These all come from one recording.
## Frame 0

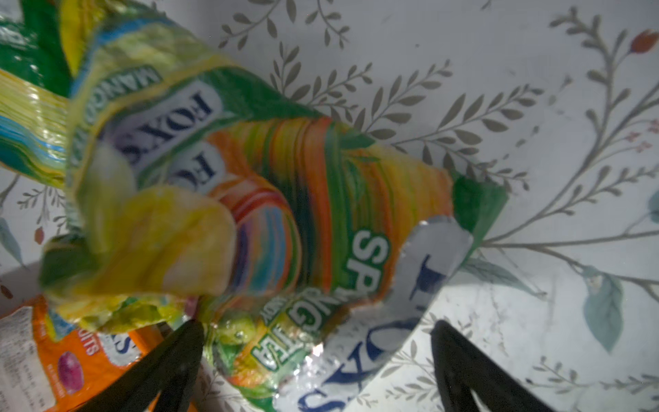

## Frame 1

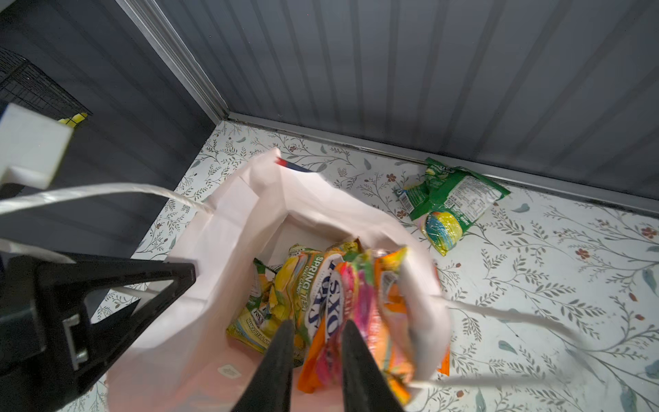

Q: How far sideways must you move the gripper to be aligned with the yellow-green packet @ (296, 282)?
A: 1.3 inches to the left
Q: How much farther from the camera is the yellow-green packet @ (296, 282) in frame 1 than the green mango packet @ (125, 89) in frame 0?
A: 9.4 inches
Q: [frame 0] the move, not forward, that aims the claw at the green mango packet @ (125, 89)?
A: 2.2 inches to the left, 3.4 inches up
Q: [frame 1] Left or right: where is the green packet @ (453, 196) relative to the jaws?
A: Right
